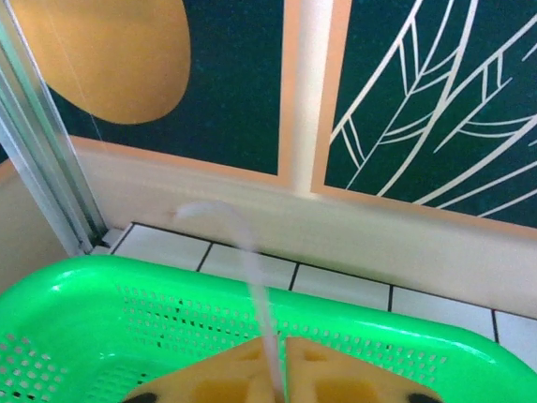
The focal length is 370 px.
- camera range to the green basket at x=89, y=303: 0.280 metres
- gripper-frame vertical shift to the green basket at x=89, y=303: 0.108 metres down
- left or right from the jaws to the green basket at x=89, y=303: Left
